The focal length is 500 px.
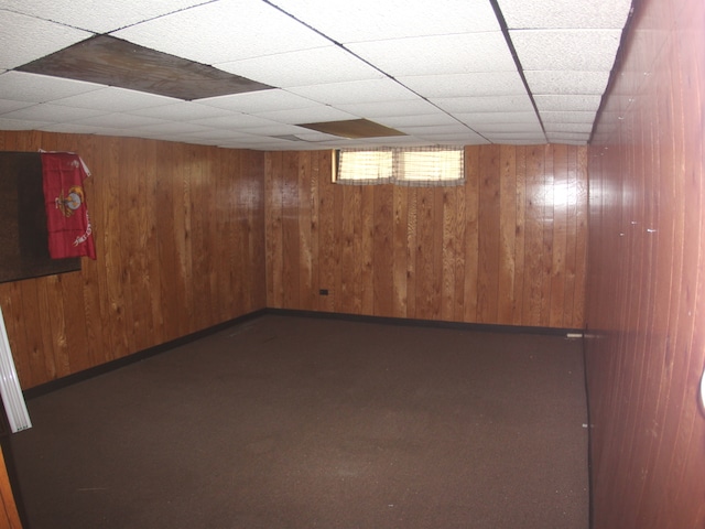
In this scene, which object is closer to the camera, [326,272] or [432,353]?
[432,353]

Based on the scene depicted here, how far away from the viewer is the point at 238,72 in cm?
218

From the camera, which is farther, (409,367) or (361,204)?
(361,204)

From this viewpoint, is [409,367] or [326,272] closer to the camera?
[409,367]

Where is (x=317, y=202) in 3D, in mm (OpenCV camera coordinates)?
(-452, -810, 6508)

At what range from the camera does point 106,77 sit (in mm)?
2234

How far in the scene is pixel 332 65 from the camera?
2086 millimetres

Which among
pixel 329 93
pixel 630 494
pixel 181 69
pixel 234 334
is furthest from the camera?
pixel 234 334

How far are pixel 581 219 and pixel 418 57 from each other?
4096 mm

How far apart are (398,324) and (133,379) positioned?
312 centimetres

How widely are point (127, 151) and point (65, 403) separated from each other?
227cm

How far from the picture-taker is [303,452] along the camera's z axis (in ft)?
10.3

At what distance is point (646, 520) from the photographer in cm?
106

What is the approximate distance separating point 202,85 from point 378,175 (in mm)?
3863

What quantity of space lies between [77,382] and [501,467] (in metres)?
3.51

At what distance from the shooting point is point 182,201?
5348mm

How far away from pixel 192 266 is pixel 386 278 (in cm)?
232

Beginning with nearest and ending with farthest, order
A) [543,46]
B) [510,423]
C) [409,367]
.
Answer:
[543,46] < [510,423] < [409,367]

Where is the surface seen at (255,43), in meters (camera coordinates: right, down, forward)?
(-0.35, -0.79, 1.78)

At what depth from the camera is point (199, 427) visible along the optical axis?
3506 millimetres

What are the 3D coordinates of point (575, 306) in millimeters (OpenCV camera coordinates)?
(2461, 468, 5516)

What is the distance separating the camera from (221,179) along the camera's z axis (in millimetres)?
5926

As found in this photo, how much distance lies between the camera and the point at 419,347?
5.32 metres
